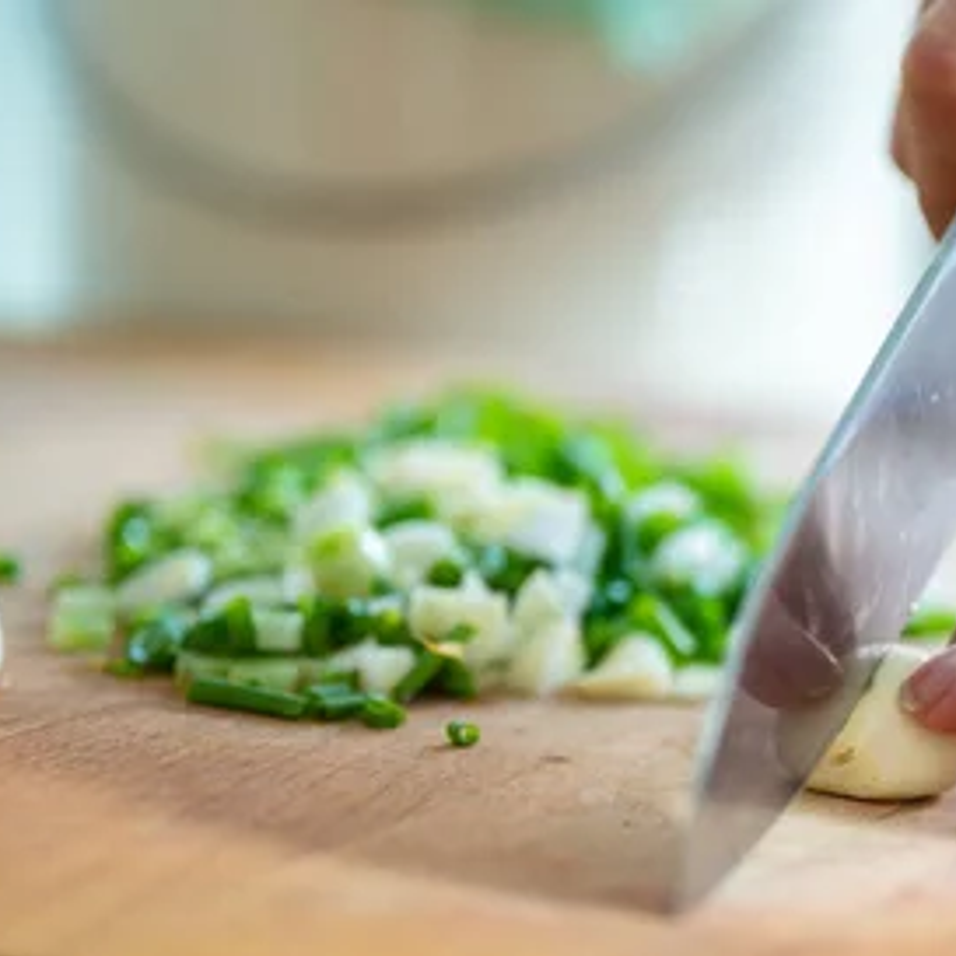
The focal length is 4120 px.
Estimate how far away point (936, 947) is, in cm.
50.8
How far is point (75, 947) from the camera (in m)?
0.489
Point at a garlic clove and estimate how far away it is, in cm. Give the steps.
Pixel: (891, 744)
Edges: (863, 800), (926, 653)
Apparent span = √((926 - 863)² + (800 - 653)²) = 160 px
Physical span ≈ 2.2 cm
Distance from the camera = focal length · physical span / apparent span = 4120 · 2.2 / 160 = 56.6 cm
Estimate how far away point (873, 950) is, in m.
0.505
